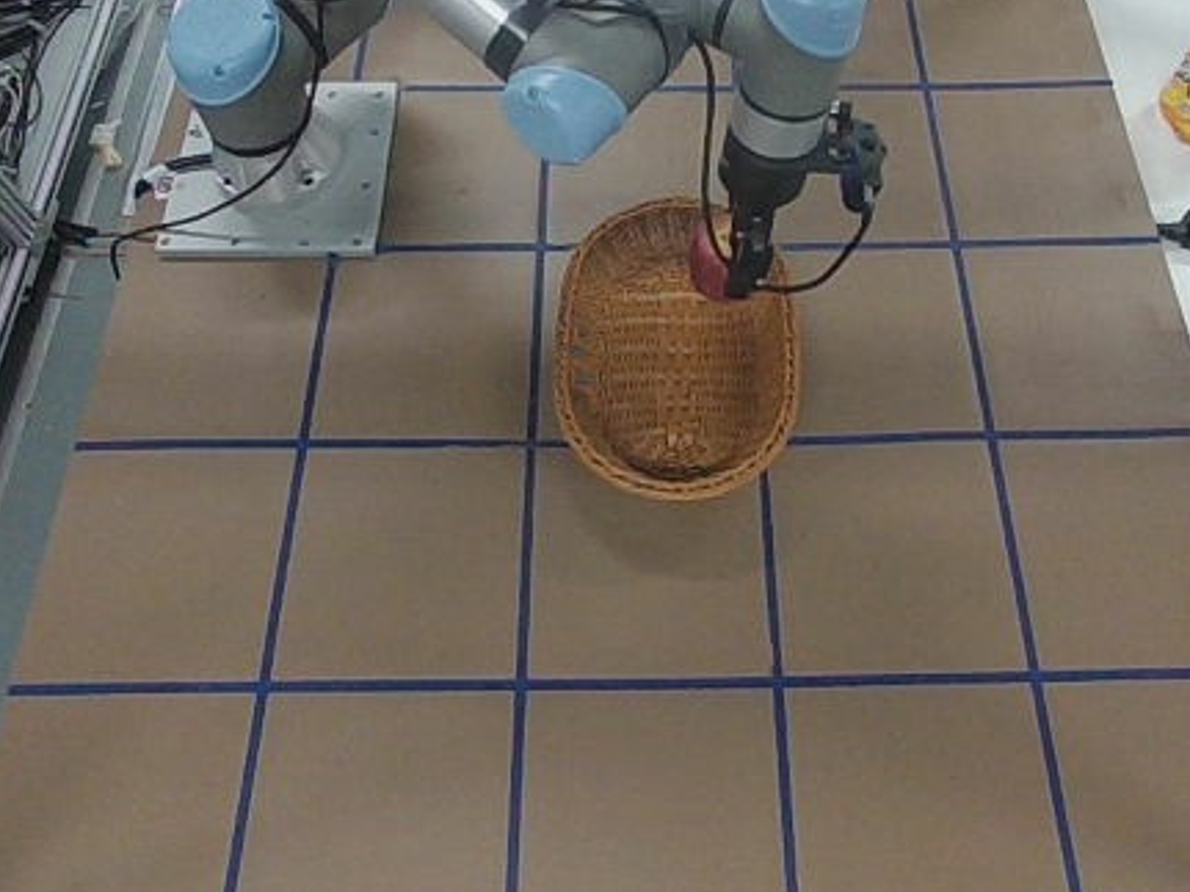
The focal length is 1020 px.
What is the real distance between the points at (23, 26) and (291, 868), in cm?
201.4
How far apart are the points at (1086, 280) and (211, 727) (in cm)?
100.9
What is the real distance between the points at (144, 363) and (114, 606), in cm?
26.1
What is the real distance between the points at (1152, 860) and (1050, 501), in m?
0.317
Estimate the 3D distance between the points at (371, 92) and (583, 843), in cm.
88.0
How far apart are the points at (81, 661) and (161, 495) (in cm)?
16.5
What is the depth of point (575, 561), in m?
0.998
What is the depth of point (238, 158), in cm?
115.4
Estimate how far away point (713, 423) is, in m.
1.051
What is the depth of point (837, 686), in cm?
93.9
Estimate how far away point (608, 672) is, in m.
0.950
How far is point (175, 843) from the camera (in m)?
0.882
